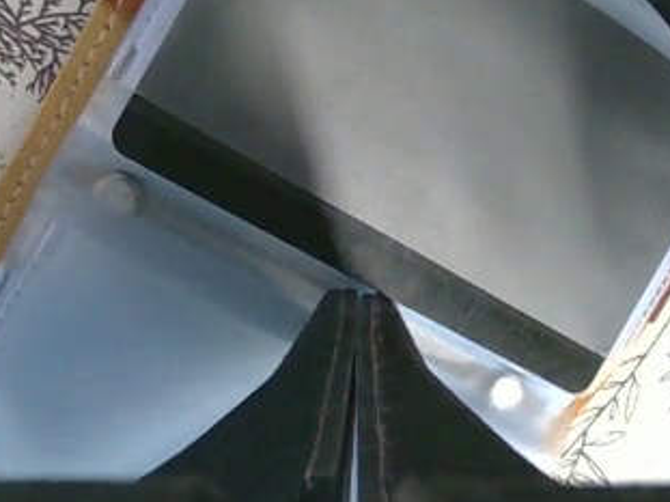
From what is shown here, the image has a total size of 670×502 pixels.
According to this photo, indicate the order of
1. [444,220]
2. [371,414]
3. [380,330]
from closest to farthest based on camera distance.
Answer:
[371,414] < [380,330] < [444,220]

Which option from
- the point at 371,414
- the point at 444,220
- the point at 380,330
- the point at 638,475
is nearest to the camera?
the point at 371,414

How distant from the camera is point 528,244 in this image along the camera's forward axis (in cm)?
14.9

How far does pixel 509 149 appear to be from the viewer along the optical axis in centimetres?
14.4

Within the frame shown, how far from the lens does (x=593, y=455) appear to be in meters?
0.173

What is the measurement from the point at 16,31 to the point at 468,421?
0.283 feet

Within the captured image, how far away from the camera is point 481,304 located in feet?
0.494

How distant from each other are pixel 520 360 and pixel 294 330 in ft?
0.126

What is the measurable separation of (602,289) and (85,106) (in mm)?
87

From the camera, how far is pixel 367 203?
0.468ft

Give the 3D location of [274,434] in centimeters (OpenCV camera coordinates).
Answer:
(-0.6, 1.7, 9.0)

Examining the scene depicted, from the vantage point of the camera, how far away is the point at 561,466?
0.171 metres

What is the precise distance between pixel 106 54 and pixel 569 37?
0.229ft

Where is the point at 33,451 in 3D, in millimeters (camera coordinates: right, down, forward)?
(-47, 31, 149)

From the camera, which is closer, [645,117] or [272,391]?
[272,391]

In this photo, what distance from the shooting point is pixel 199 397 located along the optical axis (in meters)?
0.152

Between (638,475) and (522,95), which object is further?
(638,475)

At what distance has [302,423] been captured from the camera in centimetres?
9.2

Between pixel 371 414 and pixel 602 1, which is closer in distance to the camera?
pixel 371 414

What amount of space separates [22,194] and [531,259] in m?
0.079

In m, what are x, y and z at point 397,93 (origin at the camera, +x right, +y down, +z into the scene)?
(0.010, -0.024, 0.138)

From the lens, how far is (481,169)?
0.144 m

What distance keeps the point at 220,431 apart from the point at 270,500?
0.020 m
